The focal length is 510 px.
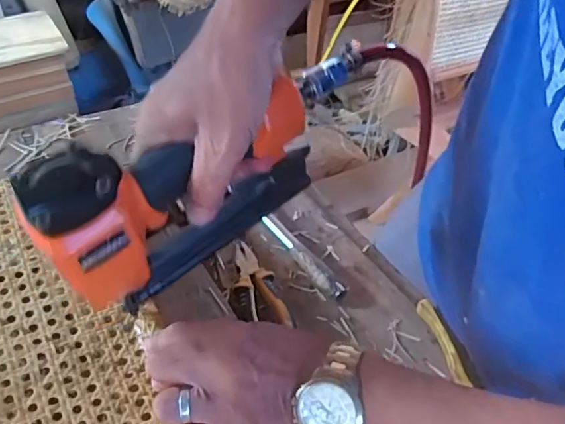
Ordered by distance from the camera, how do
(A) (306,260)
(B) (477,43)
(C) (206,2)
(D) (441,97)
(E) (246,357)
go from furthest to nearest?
1. (C) (206,2)
2. (D) (441,97)
3. (B) (477,43)
4. (A) (306,260)
5. (E) (246,357)

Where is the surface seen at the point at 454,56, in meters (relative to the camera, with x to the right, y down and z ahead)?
(0.485, -0.441, 1.478)

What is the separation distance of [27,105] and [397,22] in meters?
1.374

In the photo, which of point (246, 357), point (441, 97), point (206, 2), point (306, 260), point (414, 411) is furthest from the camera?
point (206, 2)

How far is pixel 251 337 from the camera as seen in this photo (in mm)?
355

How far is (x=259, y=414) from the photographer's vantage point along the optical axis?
33.0cm

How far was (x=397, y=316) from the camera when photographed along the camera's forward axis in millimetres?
592

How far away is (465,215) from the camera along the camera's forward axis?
372 mm

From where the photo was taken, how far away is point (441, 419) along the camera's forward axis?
0.982ft

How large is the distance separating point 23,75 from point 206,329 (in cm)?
177.9

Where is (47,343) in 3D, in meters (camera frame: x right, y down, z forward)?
(-0.186, 0.104, 0.392)

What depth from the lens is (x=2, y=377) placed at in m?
0.365

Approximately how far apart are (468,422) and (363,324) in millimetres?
290

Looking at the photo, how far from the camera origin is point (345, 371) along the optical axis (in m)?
0.339

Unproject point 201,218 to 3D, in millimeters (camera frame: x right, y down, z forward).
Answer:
(-54, 4, 337)

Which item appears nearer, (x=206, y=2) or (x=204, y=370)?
(x=204, y=370)

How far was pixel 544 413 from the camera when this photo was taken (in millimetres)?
288

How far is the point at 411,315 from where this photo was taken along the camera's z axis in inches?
23.42

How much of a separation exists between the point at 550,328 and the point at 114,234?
0.779 ft

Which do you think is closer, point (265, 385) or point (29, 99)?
point (265, 385)

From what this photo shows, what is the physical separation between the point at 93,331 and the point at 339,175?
1660mm

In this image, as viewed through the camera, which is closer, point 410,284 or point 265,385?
point 265,385

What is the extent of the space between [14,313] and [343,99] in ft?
7.537
